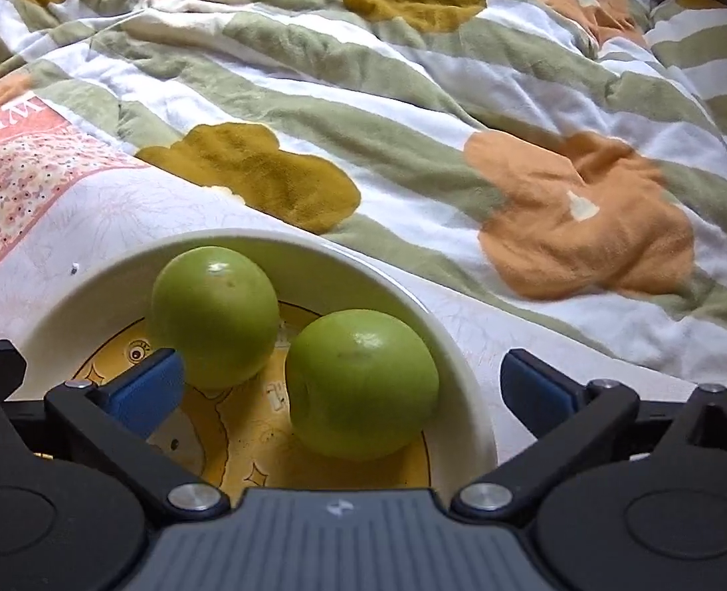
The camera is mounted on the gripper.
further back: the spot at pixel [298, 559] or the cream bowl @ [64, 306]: the cream bowl @ [64, 306]
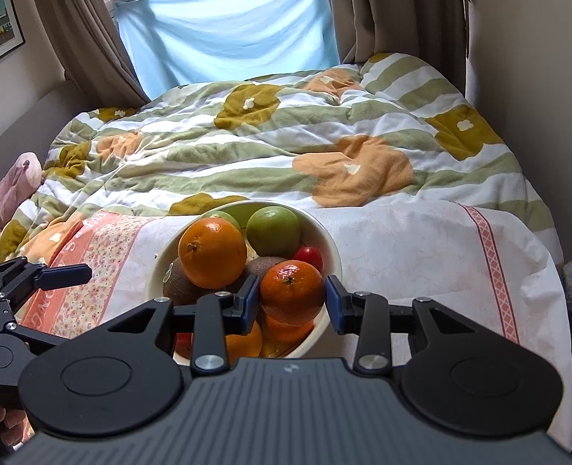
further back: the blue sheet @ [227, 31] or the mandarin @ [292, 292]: the blue sheet
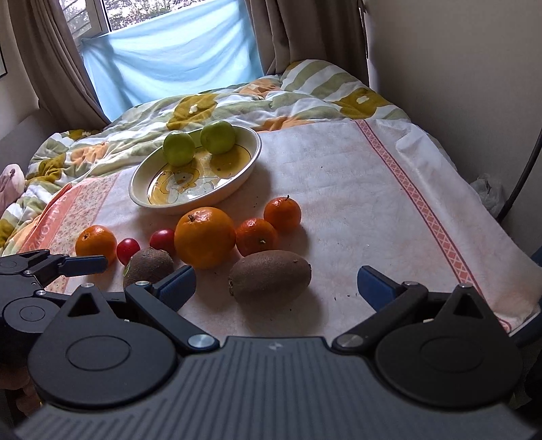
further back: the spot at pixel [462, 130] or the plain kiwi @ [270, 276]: the spot at pixel [462, 130]
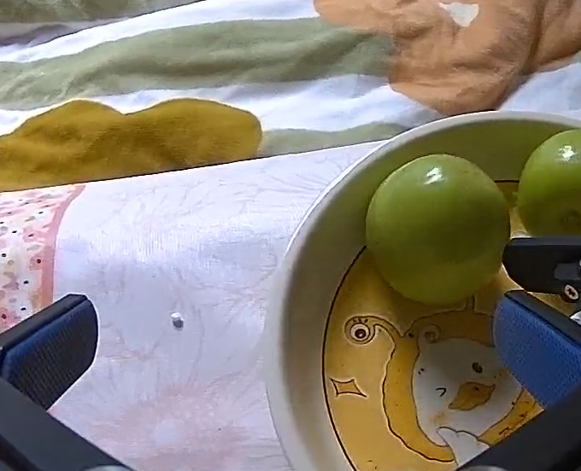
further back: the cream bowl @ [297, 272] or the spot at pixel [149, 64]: the spot at pixel [149, 64]
